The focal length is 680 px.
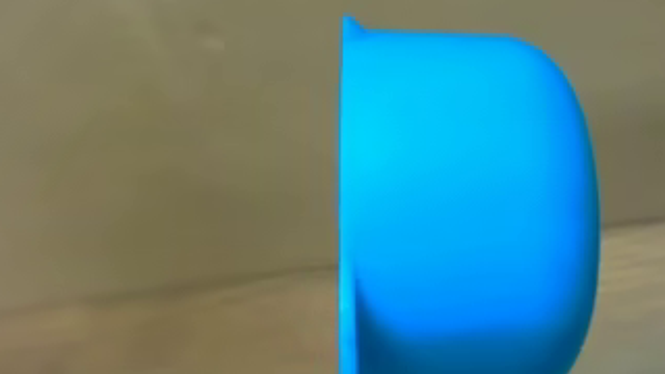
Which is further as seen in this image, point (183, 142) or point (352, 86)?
point (183, 142)

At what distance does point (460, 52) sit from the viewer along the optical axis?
112 mm

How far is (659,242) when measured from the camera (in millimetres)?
442

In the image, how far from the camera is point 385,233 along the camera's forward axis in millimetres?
93

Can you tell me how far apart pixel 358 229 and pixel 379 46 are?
1.39 inches

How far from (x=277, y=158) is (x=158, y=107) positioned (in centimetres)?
8.8

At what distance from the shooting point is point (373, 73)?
10.7 centimetres

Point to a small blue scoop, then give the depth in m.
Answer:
(460, 212), 0.095 m

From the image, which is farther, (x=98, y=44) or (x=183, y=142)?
(x=183, y=142)

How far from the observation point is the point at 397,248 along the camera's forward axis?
0.306ft

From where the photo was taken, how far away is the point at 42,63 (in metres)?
0.452

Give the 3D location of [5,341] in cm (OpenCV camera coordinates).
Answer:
(-32.1, 15.3, 67.9)

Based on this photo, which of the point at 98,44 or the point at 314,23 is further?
the point at 98,44

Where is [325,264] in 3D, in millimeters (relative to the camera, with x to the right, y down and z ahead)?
(-5, 64, 557)

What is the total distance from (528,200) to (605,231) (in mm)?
410

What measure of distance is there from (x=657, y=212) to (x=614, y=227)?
0.100ft

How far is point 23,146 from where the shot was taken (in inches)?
20.26

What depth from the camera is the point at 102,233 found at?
58.1 centimetres
